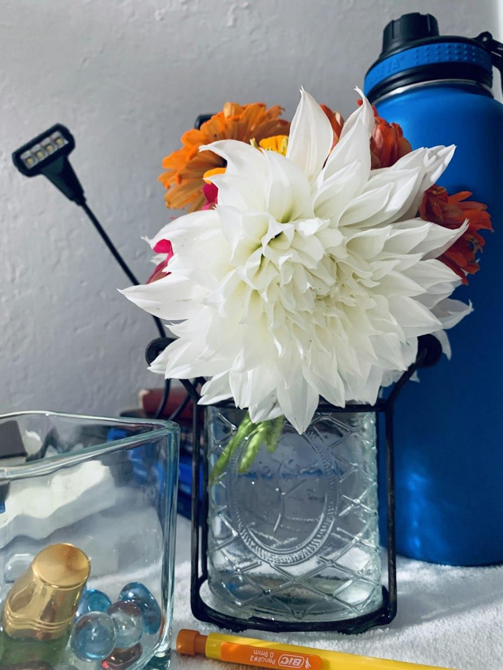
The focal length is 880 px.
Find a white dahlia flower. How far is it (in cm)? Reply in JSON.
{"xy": [304, 273], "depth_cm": 31.7}
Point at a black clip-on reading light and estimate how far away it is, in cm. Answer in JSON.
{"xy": [68, 183], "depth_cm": 49.4}
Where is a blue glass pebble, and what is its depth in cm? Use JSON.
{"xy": [144, 605], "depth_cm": 33.3}
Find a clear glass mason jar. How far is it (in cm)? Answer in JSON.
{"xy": [296, 521], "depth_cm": 36.3}
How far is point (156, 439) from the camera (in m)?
0.34
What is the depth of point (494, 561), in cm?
42.2
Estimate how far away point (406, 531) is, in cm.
43.1
